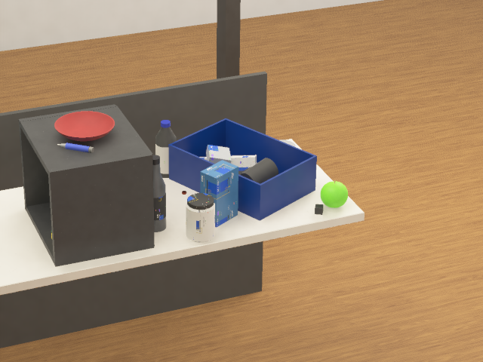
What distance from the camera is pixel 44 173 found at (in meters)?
4.037

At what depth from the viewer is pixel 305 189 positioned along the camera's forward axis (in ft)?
13.678

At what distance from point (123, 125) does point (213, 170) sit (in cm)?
29.2

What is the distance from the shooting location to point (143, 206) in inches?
150.47

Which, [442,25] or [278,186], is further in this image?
[442,25]

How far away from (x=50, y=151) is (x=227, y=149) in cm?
67.7

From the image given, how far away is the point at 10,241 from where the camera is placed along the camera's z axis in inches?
154.29

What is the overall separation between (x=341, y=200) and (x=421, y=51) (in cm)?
317.0

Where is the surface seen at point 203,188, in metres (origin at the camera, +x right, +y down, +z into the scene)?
(-0.111, 0.023, 3.978)

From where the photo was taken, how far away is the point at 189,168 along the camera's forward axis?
164.59 inches

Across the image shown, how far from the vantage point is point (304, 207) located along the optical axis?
4120 millimetres

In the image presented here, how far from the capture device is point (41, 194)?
4064 millimetres

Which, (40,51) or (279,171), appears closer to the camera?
(279,171)

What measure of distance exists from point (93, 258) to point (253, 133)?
0.749 metres

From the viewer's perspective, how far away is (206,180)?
3957 mm

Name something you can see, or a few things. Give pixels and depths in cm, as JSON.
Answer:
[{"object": "bottle", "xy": [163, 146], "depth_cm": 421.7}, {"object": "marker", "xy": [77, 147], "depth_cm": 376.3}]

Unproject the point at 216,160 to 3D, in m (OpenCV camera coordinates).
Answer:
(-0.075, -0.064, 4.173)

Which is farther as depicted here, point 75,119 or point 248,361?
point 248,361
